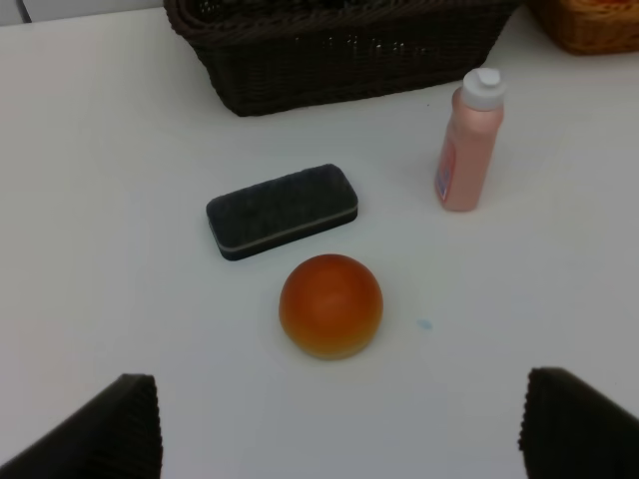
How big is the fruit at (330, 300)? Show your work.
Actual span ≈ 6.7 cm
Endpoints: (330, 254), (330, 358)
Span in pixels = 358 - 254 = 104 px
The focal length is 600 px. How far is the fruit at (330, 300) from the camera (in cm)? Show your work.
Distance from the camera = focal length · actual span / span in pixels = 600 · 6.7 / 104 = 38.7 cm
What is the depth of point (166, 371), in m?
0.39
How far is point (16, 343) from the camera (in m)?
0.40
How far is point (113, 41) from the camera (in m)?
0.61
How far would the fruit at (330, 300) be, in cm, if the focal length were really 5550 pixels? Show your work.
Distance from the camera = focal length · actual span / span in pixels = 5550 · 6.7 / 104 = 357.5 cm
